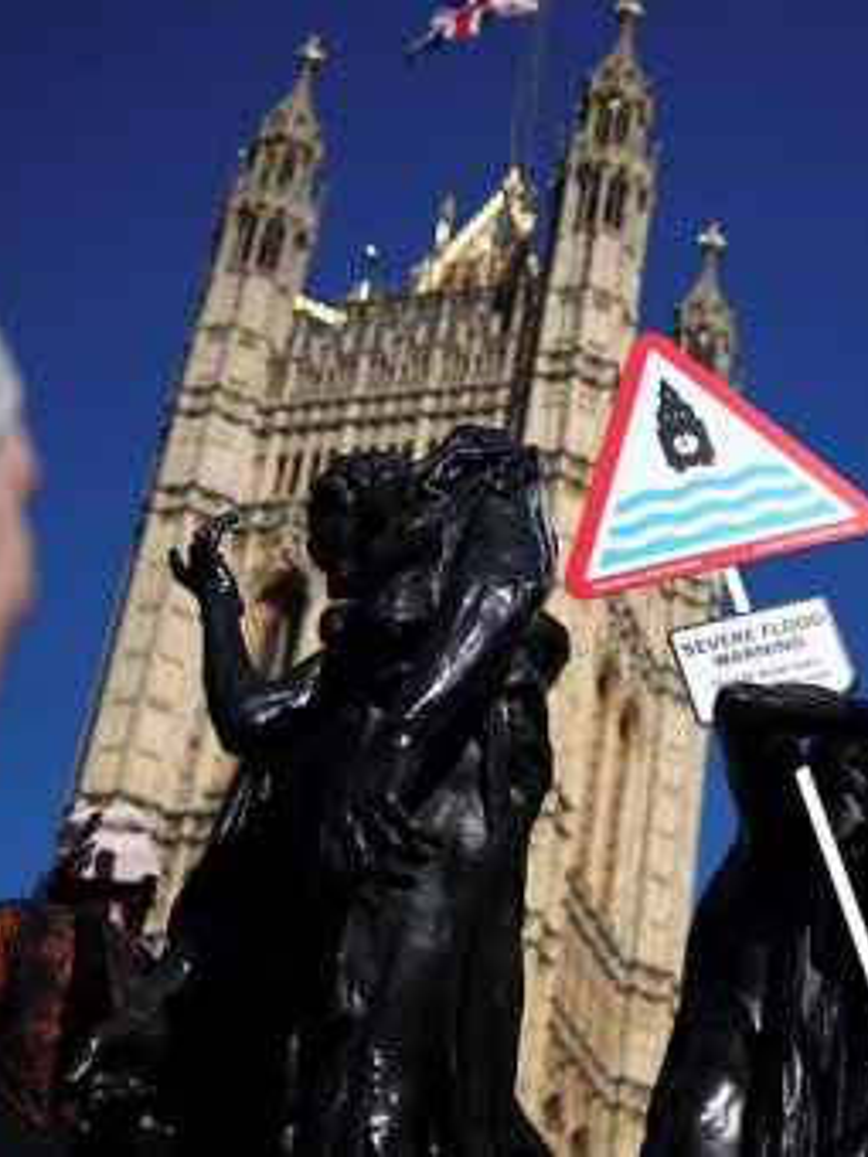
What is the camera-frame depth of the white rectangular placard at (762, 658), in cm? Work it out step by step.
Edge pixels: (682, 678), (844, 640)
Real size across the view ≈ 32.3 cm
Size in pixels = √((844 - 682)² + (678 - 640)²) = 166 px
Focal length ≈ 2250 px
Distance = focal length · real size / size in pixels = 2250 · 32.3 / 166 = 437.8 cm
